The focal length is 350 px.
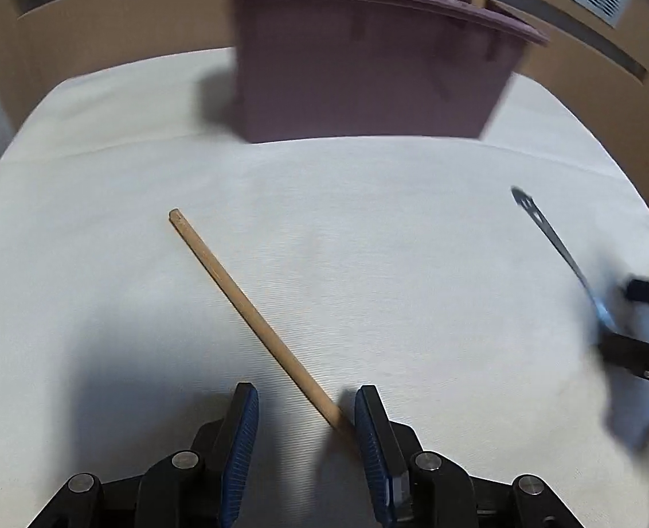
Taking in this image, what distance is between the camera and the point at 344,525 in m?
0.10

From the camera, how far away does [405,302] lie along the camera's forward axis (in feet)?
0.49

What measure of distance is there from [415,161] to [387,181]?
0.104ft

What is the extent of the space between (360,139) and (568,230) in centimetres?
15.4

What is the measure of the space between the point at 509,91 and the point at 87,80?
0.43m

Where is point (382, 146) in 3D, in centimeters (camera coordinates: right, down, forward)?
(3.7, -7.5, 21.4)

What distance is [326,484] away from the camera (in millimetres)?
104

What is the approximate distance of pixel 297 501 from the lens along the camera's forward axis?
0.10 metres

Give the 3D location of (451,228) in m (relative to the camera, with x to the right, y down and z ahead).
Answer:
(0.068, -0.020, 0.180)

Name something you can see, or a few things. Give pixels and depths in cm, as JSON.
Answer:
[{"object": "wooden chopstick", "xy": [246, 308], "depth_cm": 13.8}, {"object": "white cloth", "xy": [418, 233], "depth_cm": 17.4}]

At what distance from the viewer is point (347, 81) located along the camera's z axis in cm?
17.7

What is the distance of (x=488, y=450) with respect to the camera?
0.12 m

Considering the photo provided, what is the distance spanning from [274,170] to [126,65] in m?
0.23

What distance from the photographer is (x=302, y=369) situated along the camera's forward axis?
0.13 metres

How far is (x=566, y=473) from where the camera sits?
0.11 m

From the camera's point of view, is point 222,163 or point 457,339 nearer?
point 457,339

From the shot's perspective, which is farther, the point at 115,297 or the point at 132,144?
the point at 132,144
